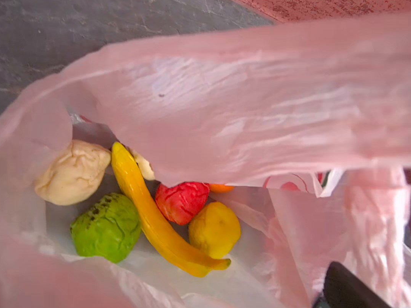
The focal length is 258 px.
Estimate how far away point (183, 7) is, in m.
0.485
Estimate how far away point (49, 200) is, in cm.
26.6
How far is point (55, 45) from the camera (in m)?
0.354
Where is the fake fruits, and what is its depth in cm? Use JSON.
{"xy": [108, 233], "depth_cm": 27.9}
